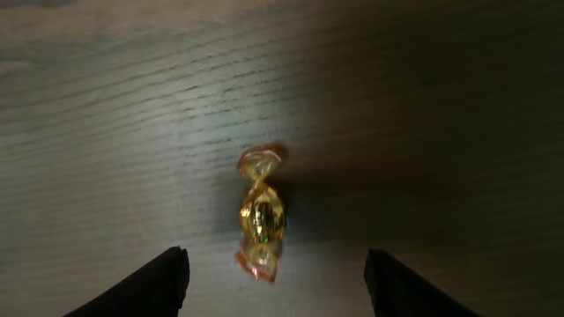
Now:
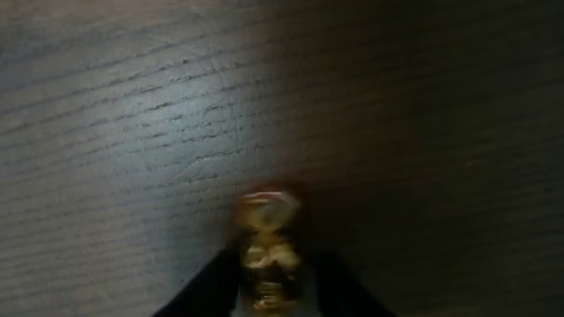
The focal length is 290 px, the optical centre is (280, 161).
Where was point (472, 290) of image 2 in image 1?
[427, 237]
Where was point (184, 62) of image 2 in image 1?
[208, 56]
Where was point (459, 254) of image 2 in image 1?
[415, 207]
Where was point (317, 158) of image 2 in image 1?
[303, 128]
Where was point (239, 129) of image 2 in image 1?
[246, 105]
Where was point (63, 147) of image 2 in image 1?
[122, 117]
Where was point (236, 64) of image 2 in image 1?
[245, 58]
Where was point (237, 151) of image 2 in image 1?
[244, 121]
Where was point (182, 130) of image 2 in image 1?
[205, 106]
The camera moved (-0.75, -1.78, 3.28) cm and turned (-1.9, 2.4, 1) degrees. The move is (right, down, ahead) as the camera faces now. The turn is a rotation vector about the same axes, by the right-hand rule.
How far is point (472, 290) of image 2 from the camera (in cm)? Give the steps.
Match in image 1: (427, 237)
Lens distortion: small
Without the rotation = (427, 237) rotated by (1.9, -2.4, -1) degrees = (412, 223)
Shift in y = 223 - 290 = -67 px
Pixels from centre = 223 - 161 = 62 px
Depth = (focal length * move down - pixels from centre * move ahead) / shift = (290 * (-1.78) - 62 * 3.28) / (-67) = (-516.2 - 203.36) / (-67) = -719.56 / (-67) = 10.7 cm
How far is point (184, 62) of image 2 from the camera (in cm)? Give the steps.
Match in image 1: (208, 56)
Lens distortion: small
Without the rotation = (208, 56) rotated by (1.9, -2.4, -1) degrees = (192, 45)
Shift in y = 45 - 62 = -17 px
Pixels from centre = 45 - 161 = -116 px
Depth = (focal length * move down - pixels from centre * move ahead) / shift = (290 * (-1.78) - (-116) * 3.28) / (-17) = (-516.2 - (-380.48)) / (-17) = -135.72 / (-17) = 8.0 cm
